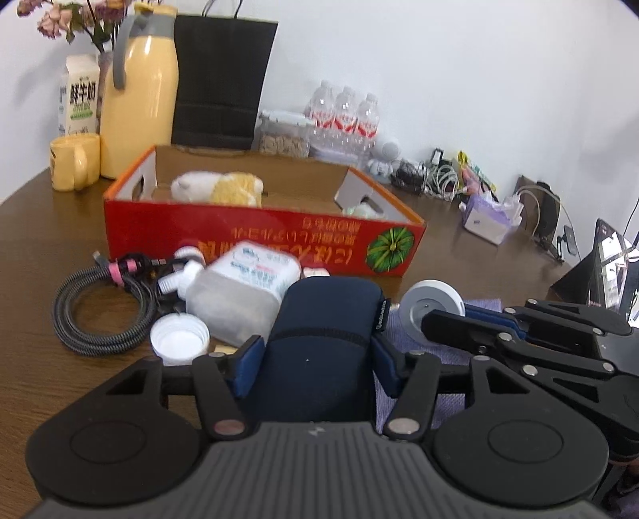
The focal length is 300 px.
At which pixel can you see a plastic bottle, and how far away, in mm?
(243, 287), 198 mm

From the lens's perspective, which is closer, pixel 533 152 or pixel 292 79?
pixel 292 79

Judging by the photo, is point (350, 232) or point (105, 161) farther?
point (105, 161)

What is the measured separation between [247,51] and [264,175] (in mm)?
291

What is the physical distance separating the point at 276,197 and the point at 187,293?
313 mm

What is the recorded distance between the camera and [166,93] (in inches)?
15.38

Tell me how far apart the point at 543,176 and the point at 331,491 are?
1.498 m

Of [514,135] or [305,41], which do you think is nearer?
[305,41]

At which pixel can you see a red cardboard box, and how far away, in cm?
[262,235], 26.2 cm

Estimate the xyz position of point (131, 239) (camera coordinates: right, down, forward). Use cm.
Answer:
(-16.4, -2.4, 22.6)

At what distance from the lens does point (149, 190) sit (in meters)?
0.364

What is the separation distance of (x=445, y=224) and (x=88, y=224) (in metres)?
0.635

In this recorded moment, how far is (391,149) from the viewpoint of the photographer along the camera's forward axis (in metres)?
0.734

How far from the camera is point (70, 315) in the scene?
0.523ft

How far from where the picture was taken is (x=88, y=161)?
348 millimetres

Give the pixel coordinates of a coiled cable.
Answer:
(100, 315)

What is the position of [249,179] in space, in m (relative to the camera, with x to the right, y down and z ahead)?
(-0.083, -0.107, 0.347)

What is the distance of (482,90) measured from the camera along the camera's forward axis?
74.6cm

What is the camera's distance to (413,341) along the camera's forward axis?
0.556ft

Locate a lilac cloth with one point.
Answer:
(403, 339)

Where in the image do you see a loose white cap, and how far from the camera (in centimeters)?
(179,337), 17.9 centimeters

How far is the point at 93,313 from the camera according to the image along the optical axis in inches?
7.34
